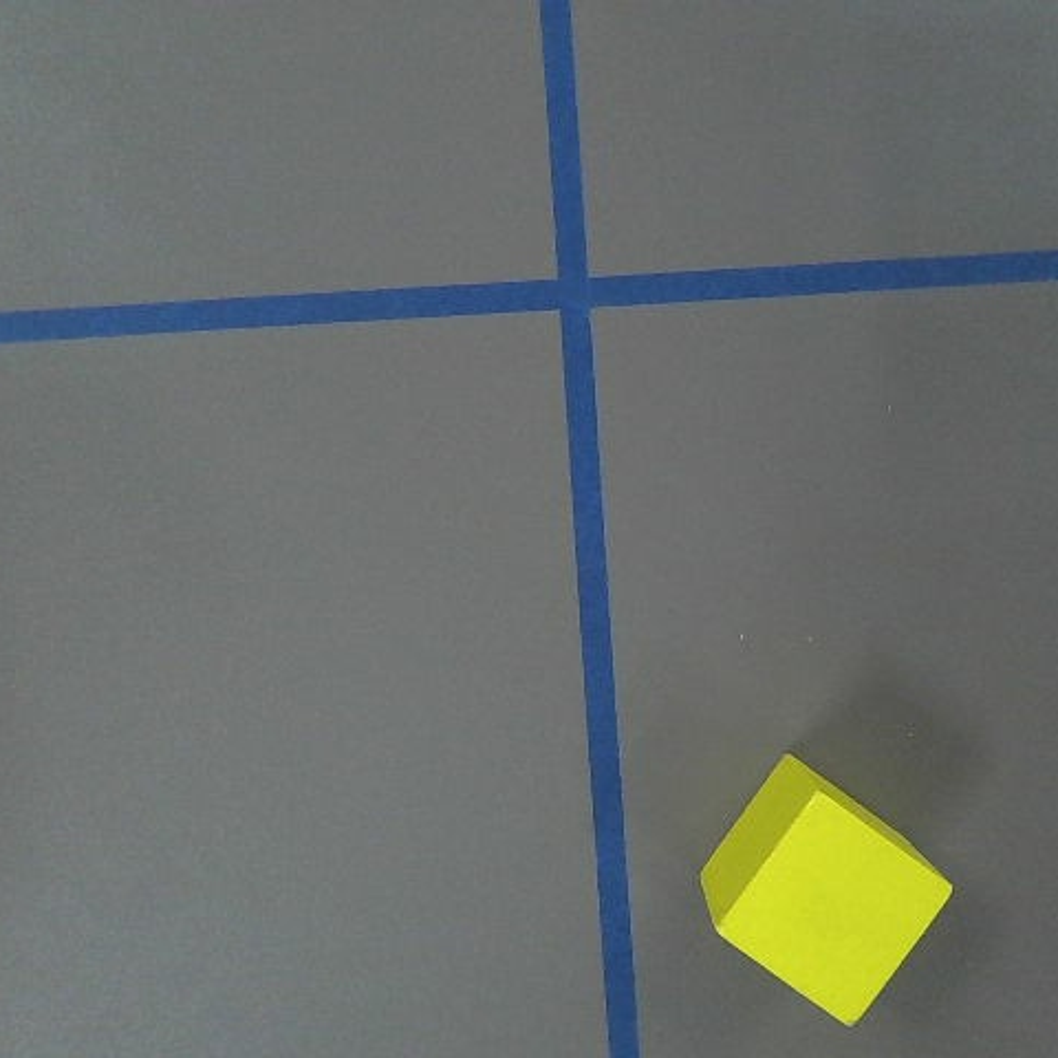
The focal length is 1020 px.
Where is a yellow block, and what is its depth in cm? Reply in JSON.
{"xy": [814, 887], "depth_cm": 28.9}
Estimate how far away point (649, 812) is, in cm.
33.8
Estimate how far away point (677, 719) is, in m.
0.338
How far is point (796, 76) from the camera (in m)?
0.334
